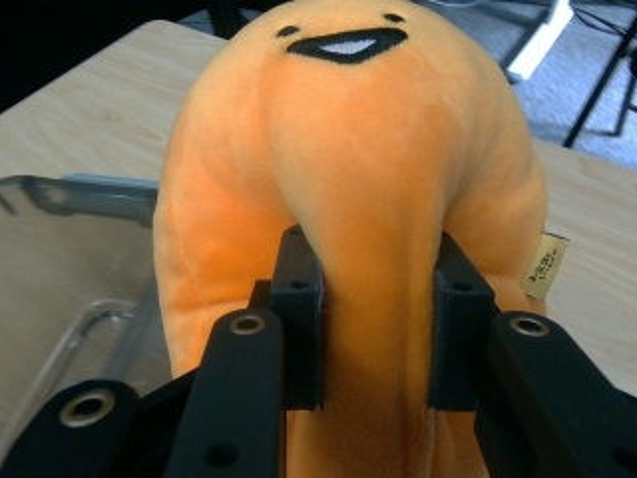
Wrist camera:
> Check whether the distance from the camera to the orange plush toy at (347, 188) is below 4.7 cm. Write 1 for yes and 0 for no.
0
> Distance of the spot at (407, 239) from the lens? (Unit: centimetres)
8.1 cm
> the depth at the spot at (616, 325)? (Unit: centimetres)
30.9 cm
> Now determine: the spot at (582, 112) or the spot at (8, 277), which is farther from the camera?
the spot at (582, 112)
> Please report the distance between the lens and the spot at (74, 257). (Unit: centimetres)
33.1 cm
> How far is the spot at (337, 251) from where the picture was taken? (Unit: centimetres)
8.2 cm
